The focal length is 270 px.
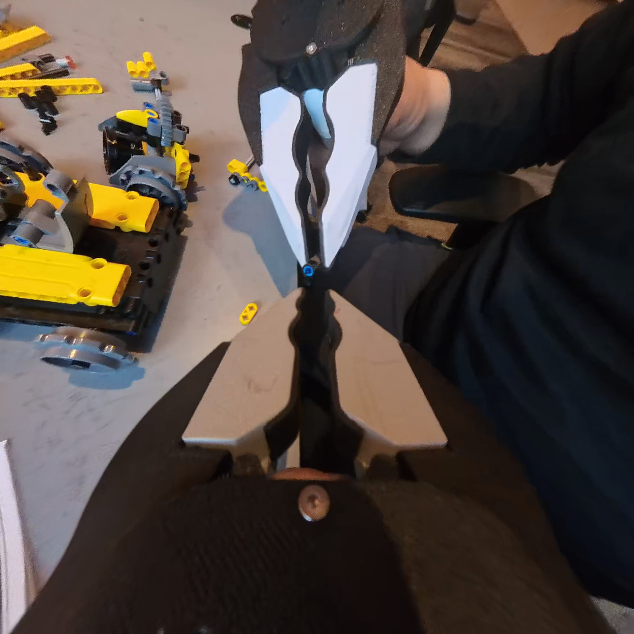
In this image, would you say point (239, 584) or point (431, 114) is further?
point (431, 114)

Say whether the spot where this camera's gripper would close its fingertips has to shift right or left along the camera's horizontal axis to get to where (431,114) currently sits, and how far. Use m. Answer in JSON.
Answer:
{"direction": "right", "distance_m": 0.097}

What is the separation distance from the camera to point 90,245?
146mm

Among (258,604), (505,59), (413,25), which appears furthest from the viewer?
(505,59)

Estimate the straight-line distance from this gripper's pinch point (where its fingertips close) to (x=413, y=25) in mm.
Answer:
899

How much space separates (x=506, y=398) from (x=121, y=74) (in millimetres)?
434

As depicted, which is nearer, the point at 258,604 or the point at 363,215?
the point at 258,604

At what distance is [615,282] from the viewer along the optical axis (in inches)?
6.09

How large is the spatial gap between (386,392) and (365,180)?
0.109 m

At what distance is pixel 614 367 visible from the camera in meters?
0.151

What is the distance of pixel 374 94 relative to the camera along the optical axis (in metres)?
0.131

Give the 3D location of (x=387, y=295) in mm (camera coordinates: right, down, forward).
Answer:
(86, -26, 325)

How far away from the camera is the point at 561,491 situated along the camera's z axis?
168 millimetres

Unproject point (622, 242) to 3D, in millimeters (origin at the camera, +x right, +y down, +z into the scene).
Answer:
(180, -44, 157)

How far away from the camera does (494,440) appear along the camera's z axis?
0.064 meters

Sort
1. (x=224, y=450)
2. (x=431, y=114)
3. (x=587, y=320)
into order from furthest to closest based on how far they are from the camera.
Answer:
1. (x=431, y=114)
2. (x=587, y=320)
3. (x=224, y=450)

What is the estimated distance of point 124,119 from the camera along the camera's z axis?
0.172 metres

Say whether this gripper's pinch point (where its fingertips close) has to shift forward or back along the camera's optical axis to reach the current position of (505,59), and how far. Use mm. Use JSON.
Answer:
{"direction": "forward", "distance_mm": 2177}

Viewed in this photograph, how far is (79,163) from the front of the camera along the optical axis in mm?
202

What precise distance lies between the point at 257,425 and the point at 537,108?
1.237ft

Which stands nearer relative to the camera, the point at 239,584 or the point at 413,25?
the point at 239,584

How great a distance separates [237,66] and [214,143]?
0.132 metres

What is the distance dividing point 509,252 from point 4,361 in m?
0.347

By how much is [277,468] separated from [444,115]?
0.305m

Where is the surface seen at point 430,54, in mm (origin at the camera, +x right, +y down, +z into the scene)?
(365, -842, 855)

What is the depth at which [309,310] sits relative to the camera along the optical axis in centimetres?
20.5

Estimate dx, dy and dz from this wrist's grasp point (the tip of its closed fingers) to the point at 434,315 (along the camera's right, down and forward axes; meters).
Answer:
(0.116, 0.013, 0.109)
